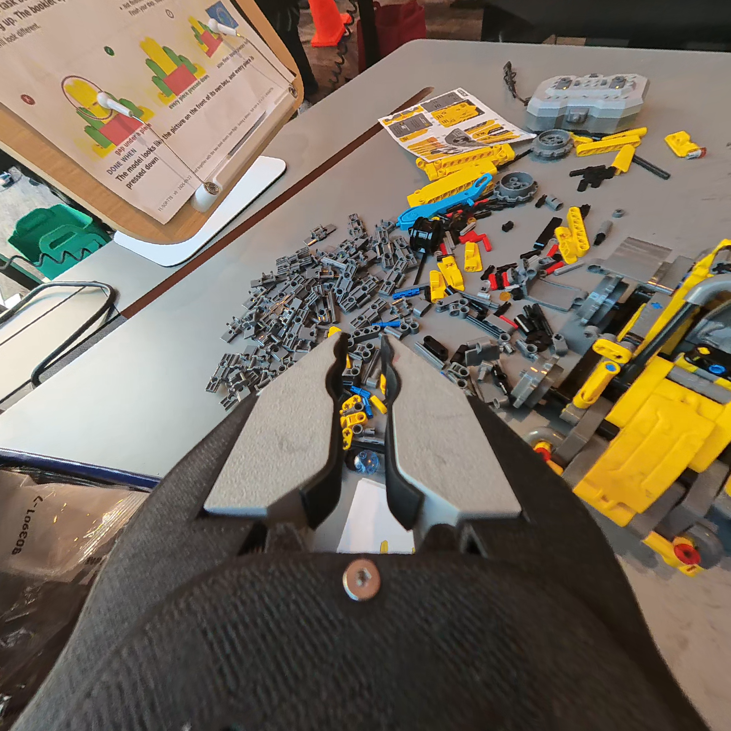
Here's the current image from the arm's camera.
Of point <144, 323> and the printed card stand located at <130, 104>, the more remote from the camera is point <144, 323>.
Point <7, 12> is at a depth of 21.2 centimetres.
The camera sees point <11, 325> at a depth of 37.4 centimetres.
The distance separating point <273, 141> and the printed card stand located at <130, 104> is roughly 26.3 centimetres.
